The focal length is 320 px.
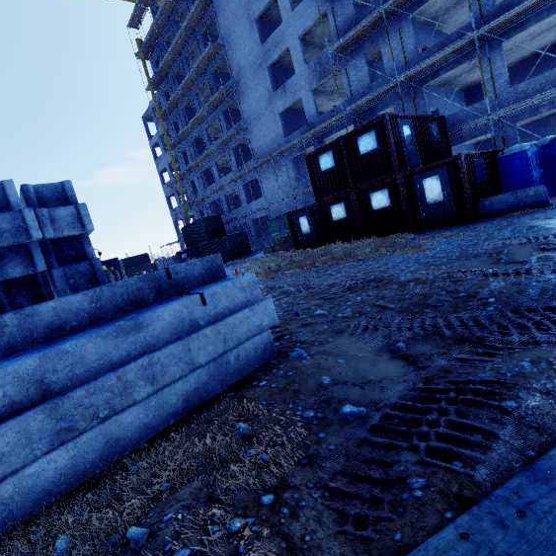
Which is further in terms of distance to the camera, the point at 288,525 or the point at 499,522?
the point at 288,525

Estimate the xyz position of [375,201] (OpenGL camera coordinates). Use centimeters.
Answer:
(456, 358, -1496)

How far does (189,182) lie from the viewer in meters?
43.0

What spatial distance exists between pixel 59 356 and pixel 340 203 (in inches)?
605

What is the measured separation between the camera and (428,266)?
278 inches

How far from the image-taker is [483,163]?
13.3 meters

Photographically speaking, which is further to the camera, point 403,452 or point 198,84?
point 198,84

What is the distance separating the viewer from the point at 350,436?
2.42 m

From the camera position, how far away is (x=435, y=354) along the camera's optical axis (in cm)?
338

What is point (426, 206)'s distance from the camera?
43.9 feet

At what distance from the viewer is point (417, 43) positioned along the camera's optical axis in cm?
2011

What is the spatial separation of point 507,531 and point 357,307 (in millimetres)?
4028

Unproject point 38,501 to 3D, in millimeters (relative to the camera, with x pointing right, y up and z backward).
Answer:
(-1855, -1722, -2397)

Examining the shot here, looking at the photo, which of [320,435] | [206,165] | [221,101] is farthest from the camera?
[206,165]

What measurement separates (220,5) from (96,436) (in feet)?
125

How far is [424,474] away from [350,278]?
617 centimetres

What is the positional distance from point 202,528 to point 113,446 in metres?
1.51

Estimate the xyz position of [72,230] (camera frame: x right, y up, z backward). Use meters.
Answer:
(-2.72, 0.63, -4.08)

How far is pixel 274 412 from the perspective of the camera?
2945mm

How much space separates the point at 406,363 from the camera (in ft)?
10.9

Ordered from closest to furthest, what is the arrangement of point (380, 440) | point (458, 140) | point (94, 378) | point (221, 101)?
point (380, 440) → point (94, 378) → point (458, 140) → point (221, 101)

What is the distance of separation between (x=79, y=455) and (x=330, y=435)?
209 centimetres
